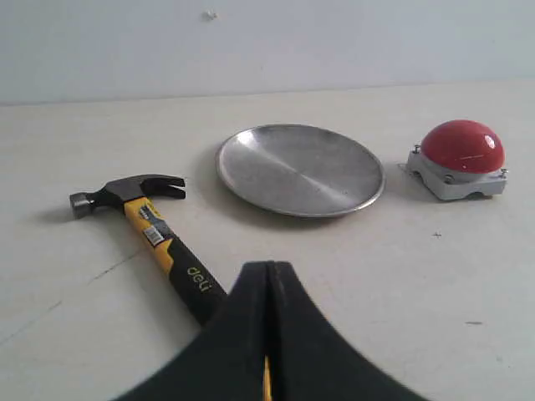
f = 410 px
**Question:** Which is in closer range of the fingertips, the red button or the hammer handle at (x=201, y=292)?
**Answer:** hammer handle

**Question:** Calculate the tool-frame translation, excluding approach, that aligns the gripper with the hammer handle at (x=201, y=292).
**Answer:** left: 0.050 m, down: 0.118 m

